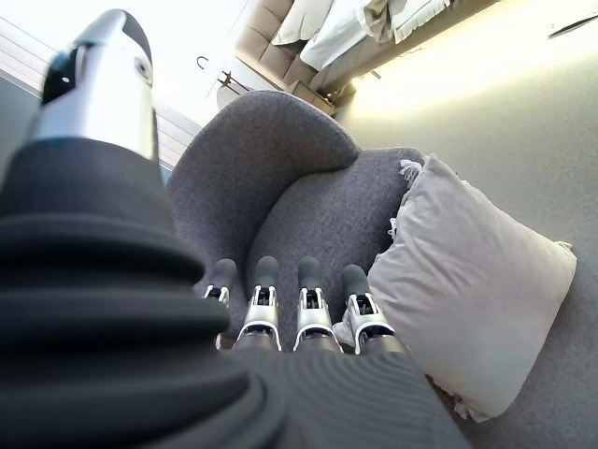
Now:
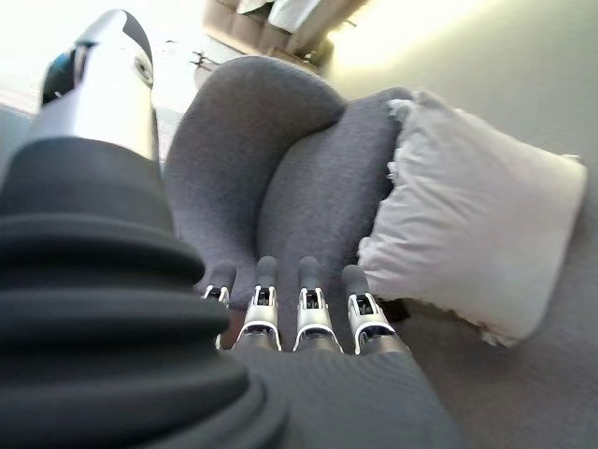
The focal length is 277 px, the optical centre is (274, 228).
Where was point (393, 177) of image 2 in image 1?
[393, 233]
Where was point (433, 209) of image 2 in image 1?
[426, 273]
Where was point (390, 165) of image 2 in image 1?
[392, 220]
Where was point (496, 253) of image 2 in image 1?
[481, 328]
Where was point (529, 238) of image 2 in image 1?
[515, 319]
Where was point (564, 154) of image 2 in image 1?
[557, 241]
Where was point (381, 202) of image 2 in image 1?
[378, 255]
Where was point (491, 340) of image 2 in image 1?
[463, 412]
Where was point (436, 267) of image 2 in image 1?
[421, 332]
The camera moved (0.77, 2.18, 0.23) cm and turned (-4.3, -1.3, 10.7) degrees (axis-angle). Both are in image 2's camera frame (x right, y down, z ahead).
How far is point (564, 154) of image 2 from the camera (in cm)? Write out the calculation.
Same point in image 1: (557, 241)
Lens distortion: too large to triangulate
Depth by eye ≈ 55.0 cm
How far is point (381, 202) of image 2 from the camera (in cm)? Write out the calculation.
Same point in image 1: (378, 255)
Lens distortion: small
Without the rotation = (378, 255) rotated by (4.3, 1.3, -10.7) degrees = (386, 214)
Disparity in y = 214 - 202 = 12 px
Pixels from centre = 214 - 228 = -14 px
Depth = (focal length × move down - pixels from centre × move ahead) / disparity = (277 × 2.18 - (-14) × 0.23) / 12 = (603.86 - (-3.22)) / 12 = 607.08 / 12 = 50.6 cm
